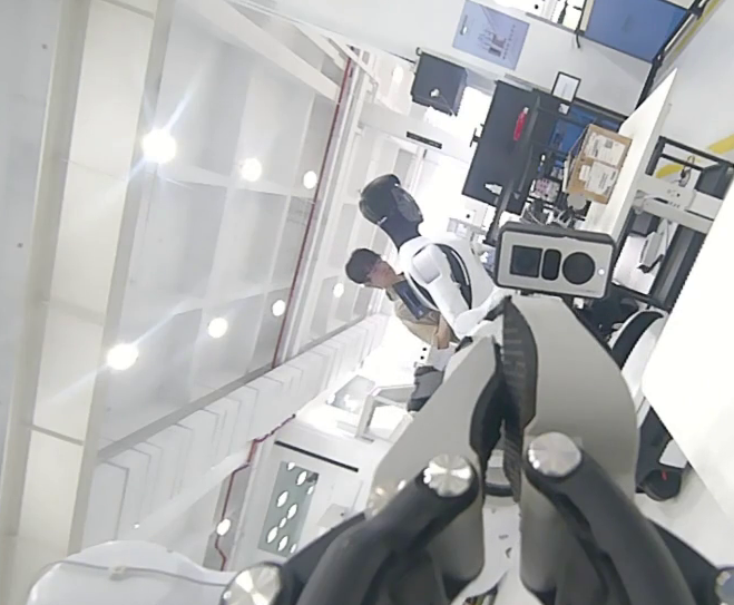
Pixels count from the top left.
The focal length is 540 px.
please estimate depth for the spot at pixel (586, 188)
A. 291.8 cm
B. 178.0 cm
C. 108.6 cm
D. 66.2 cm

B

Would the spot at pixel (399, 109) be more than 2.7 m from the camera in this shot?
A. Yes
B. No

A

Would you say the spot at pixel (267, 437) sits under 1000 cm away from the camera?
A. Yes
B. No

A

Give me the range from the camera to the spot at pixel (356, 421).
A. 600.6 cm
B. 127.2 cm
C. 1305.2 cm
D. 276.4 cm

A

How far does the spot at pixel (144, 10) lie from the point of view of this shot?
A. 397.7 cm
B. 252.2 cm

A

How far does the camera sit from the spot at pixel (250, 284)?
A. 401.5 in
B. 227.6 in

B

